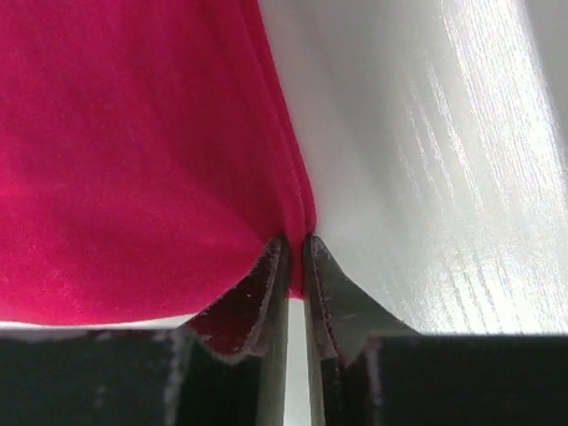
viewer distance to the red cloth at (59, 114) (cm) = 14
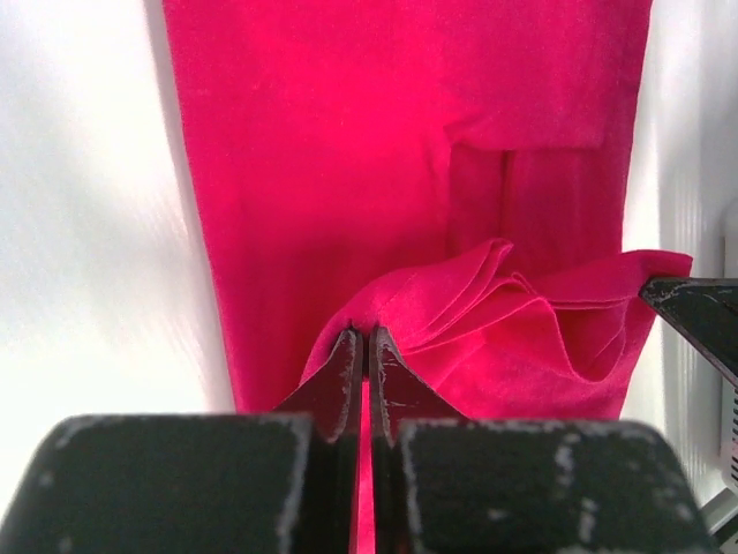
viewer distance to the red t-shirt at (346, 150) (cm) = 19
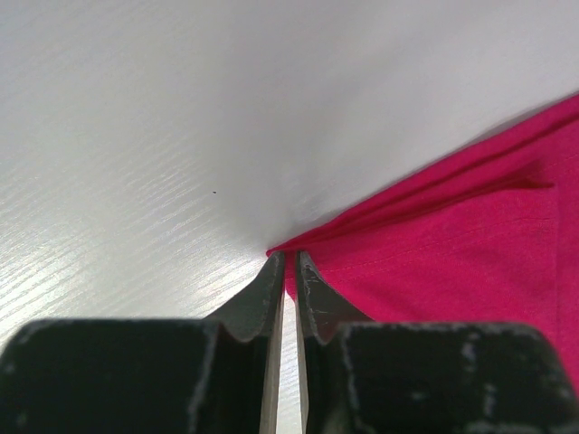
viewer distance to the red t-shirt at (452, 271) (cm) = 17
